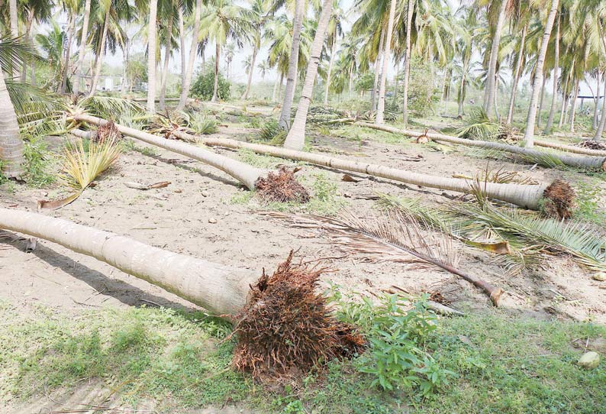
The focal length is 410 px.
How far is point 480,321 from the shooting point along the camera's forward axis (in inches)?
123

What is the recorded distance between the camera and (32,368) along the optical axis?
2.68m

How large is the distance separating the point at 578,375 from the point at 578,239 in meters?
2.48

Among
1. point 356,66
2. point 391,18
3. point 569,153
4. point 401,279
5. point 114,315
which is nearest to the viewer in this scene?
point 114,315

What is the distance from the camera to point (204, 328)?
310cm

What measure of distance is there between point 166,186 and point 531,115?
1234 cm

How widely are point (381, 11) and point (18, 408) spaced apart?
68.8 ft

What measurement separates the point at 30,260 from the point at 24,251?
0.24 metres

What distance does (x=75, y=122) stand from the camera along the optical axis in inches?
419

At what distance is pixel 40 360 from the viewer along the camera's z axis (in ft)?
9.04

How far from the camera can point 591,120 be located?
123 feet

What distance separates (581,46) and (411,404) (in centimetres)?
2739

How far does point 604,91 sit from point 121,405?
94.4 feet

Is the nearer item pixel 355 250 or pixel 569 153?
pixel 355 250

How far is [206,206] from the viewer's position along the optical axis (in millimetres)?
6121

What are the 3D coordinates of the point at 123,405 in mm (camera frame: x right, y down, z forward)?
(-1041, 1147, 2402)

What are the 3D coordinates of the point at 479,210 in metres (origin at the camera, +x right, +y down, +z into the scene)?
(2.20, 0.04, 5.16)

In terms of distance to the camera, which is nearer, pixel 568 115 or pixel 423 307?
pixel 423 307

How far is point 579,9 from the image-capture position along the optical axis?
64.4 ft

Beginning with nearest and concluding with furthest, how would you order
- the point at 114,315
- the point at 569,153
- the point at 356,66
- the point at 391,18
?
the point at 114,315 < the point at 569,153 < the point at 391,18 < the point at 356,66

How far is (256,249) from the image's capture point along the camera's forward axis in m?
4.56

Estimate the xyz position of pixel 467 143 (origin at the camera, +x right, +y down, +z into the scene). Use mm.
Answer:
(4589, -1778, 11570)

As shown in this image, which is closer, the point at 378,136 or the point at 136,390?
the point at 136,390
